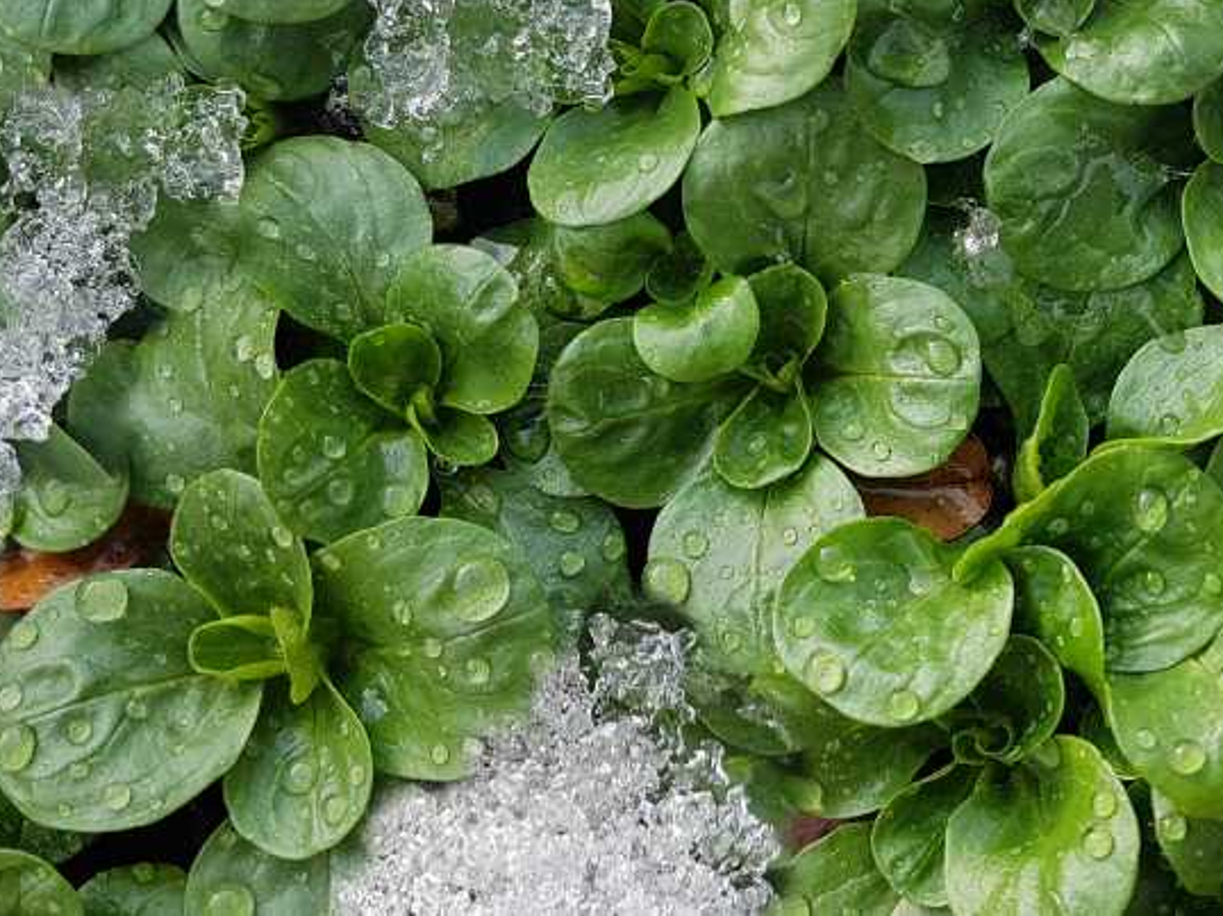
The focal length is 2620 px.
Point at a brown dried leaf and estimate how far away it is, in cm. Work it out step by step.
Position in the image: (937, 494)
Endpoints: (867, 510), (989, 480)
Size in pixels = sqrt((989 - 867)^2 + (510 - 480)^2) = 126 px
Physical size: about 1.8 cm
Depth = focal length * physical size / size in pixels = 2620 * 1.8 / 126 = 37.4 cm
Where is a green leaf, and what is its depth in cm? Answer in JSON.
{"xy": [110, 705], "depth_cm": 35.0}
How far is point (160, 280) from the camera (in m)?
0.366
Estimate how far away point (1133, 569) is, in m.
0.348
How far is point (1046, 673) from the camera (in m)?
0.347
